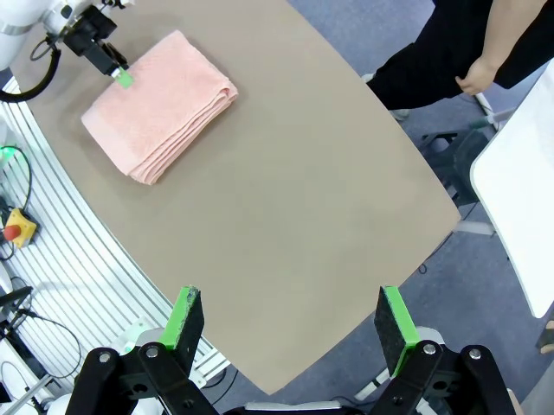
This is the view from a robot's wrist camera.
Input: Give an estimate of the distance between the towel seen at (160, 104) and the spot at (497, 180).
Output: 31.8 in
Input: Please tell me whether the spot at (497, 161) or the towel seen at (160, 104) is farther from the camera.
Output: the spot at (497, 161)
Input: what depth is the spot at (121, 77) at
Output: 17.9 in
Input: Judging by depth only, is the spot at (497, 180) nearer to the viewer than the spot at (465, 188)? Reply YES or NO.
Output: YES
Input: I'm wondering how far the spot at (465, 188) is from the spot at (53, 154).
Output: 58.4 in
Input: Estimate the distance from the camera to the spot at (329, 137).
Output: 24.1 in
